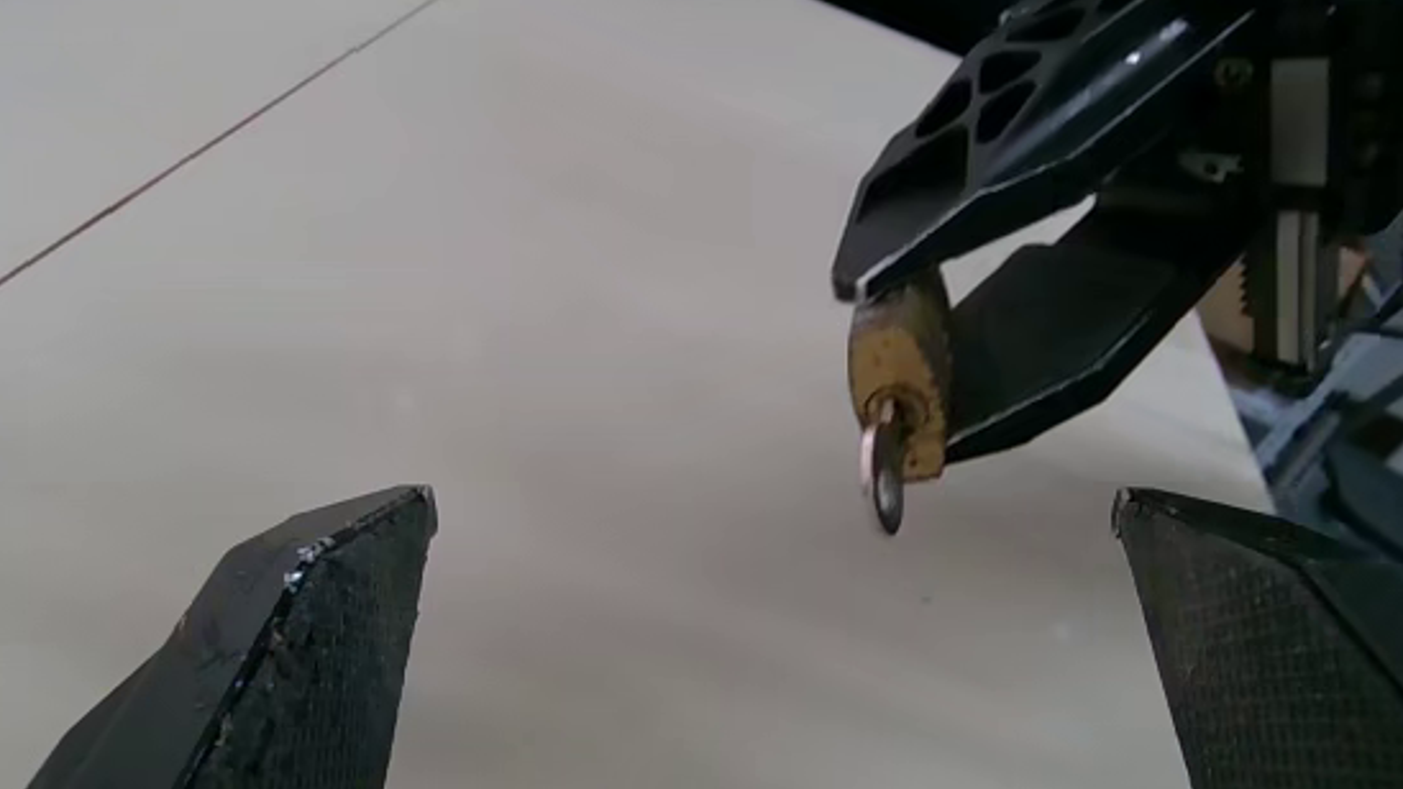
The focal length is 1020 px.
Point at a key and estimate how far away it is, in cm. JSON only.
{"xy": [881, 467], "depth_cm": 11.8}
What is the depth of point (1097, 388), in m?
0.135
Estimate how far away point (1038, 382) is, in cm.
13.2
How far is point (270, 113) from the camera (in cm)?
32.1
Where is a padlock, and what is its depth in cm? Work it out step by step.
Position in the image: (899, 357)
Opposite edges: (851, 402), (948, 402)
Size in the image = 948 - 851 = 97 px
True size ≈ 1.1 cm
Depth = focal length × true size / size in the image = 1020 × 1.1 / 97 = 11.6 cm
